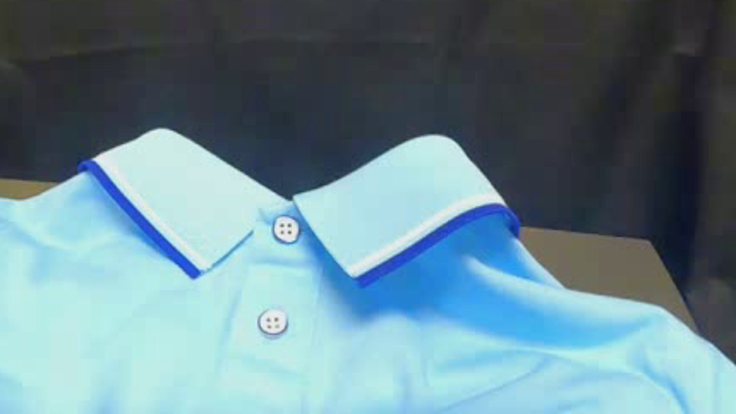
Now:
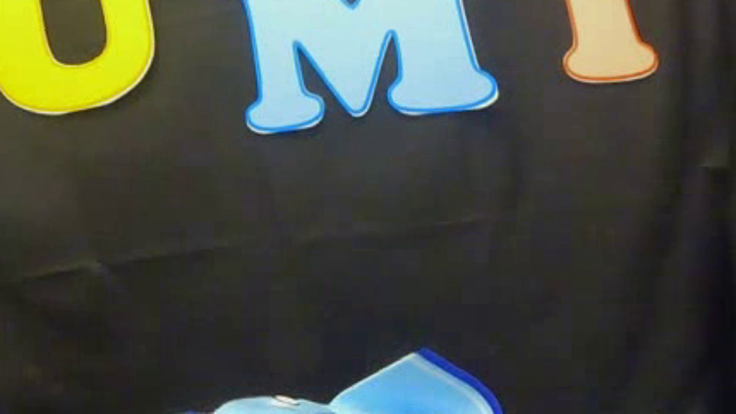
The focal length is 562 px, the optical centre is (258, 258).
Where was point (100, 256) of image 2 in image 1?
[10, 61]
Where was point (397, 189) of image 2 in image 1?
[341, 4]
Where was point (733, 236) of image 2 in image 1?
[698, 120]
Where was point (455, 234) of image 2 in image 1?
[399, 60]
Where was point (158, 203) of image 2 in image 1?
[79, 3]
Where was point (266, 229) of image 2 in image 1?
[192, 35]
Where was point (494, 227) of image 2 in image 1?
[443, 58]
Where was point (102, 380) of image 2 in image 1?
hidden
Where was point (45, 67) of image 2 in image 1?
out of view
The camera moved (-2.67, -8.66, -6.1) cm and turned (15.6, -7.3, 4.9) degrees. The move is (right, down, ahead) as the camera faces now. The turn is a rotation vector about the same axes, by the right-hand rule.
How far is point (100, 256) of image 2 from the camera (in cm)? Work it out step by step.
Match in image 1: (10, 61)
Lens distortion: too large to triangulate
Estimated depth ≈ 86.6 cm
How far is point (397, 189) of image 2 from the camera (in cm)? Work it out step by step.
Match in image 1: (341, 4)
Lens distortion: too large to triangulate
Estimated depth ≈ 76.6 cm
